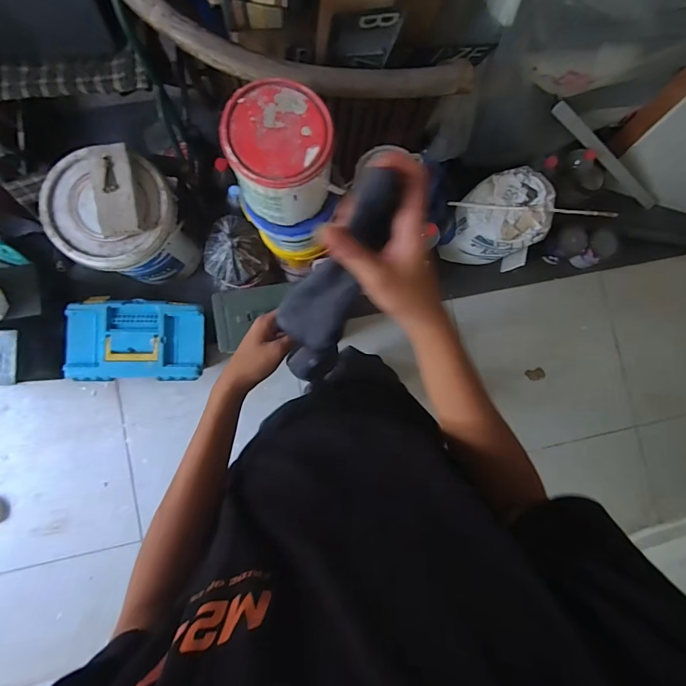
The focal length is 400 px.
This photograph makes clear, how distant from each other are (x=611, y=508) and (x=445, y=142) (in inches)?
57.01

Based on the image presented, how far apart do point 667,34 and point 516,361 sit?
102.0 centimetres

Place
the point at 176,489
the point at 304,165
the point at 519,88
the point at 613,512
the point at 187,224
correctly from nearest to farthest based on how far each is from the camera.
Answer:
1. the point at 176,489
2. the point at 304,165
3. the point at 519,88
4. the point at 187,224
5. the point at 613,512

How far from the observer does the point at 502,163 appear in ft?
3.906

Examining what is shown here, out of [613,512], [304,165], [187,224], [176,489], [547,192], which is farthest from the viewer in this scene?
[613,512]

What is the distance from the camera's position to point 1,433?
1300mm

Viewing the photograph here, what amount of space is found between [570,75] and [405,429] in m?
1.064

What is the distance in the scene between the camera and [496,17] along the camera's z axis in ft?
2.492

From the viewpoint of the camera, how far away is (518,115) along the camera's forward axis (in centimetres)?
104.2

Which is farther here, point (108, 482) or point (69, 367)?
point (108, 482)

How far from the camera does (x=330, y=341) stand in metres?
0.419

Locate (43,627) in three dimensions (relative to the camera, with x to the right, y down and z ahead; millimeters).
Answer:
(-948, 901, 1296)

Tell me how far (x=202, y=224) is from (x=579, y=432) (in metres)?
1.564

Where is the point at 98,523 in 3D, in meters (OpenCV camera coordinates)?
(-0.798, 0.586, 1.322)

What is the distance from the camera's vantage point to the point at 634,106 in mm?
1148

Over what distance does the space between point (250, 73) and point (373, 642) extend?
2.761 feet

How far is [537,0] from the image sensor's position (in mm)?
739

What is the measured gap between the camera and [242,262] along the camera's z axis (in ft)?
3.693

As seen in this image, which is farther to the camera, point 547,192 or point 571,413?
point 571,413

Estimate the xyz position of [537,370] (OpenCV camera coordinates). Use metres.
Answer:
(0.709, 0.095, 1.424)

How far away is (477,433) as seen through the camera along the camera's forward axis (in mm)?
362

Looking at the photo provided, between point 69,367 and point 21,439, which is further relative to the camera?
point 21,439

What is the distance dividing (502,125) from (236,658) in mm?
1243
